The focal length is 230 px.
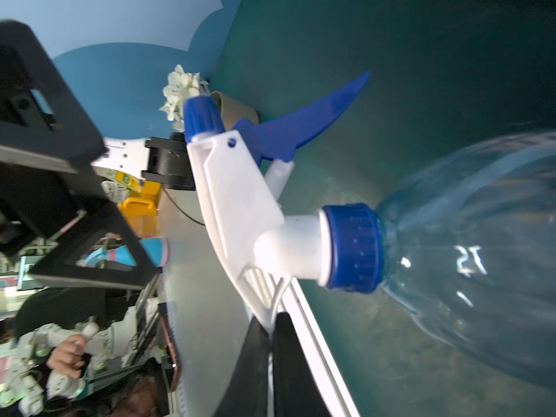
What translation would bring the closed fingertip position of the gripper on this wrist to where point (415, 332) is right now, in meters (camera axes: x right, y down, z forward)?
(0.122, 0.052, 0.116)

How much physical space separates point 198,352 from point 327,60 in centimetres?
57.9

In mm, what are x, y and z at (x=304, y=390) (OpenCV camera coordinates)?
(6, 42, 61)

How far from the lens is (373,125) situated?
25.0 cm

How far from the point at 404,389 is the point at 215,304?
356 mm

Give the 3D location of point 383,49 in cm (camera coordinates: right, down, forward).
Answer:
(11.0, -15.6, 24.6)

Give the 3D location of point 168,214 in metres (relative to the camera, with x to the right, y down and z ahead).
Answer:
(-0.381, 0.016, 0.785)

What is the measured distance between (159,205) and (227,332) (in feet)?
2.03

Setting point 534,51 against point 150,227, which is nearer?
point 534,51

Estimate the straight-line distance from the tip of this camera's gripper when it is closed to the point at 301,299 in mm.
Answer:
222

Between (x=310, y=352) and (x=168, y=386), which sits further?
(x=168, y=386)

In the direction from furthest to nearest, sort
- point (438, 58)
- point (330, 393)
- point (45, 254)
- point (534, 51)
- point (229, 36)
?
point (229, 36) > point (330, 393) > point (438, 58) > point (534, 51) > point (45, 254)

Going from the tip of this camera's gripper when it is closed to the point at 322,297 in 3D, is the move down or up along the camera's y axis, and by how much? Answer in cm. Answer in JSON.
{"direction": "down", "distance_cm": 5.2}

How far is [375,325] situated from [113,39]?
2.283ft

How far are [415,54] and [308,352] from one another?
0.32m

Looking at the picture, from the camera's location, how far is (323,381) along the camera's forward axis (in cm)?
27.4

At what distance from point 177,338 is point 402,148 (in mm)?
675

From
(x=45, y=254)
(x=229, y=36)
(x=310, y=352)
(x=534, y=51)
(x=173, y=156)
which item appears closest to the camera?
(x=45, y=254)

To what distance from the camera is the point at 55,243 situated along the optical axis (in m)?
0.12

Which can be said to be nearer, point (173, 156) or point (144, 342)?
point (173, 156)

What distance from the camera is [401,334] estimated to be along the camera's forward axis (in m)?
0.22

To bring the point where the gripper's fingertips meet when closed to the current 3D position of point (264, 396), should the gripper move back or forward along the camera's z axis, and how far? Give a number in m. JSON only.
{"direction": "back", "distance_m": 0.038}

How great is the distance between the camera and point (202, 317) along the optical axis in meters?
0.52

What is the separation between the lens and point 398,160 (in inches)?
9.08

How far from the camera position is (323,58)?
0.30m

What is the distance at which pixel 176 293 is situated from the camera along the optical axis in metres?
0.66

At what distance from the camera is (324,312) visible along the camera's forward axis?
0.926 feet
